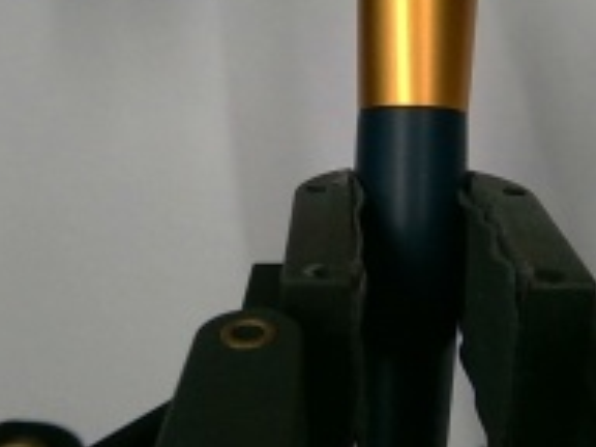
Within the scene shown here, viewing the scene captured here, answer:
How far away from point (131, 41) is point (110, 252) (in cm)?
6.9

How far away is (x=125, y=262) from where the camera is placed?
0.189 metres

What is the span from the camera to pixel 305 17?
0.684ft

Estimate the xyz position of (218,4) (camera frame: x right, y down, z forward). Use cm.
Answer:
(-2.5, -7.0, 21.3)

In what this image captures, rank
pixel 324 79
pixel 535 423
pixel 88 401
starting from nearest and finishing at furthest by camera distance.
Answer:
1. pixel 535 423
2. pixel 88 401
3. pixel 324 79

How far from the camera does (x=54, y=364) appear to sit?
0.598ft

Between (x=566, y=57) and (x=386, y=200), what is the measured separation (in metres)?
0.132

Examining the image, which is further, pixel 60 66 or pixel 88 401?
pixel 60 66

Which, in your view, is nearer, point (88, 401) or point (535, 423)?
point (535, 423)

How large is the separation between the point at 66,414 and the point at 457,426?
9.8 centimetres

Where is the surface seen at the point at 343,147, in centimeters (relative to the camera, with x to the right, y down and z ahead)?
(1.3, -2.2, 19.3)

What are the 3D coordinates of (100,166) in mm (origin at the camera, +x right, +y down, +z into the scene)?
(-57, -17, 200)

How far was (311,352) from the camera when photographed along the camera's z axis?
0.073 meters

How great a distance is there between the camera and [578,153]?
184 mm

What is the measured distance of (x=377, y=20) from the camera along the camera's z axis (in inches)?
3.52

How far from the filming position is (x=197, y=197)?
193 mm

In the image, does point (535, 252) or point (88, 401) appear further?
point (88, 401)

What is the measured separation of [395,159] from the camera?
0.294ft

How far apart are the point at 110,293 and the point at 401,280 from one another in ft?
0.386

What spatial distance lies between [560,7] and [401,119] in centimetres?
13.9

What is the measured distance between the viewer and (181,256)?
18.8 cm

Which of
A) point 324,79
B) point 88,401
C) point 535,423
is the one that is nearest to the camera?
point 535,423
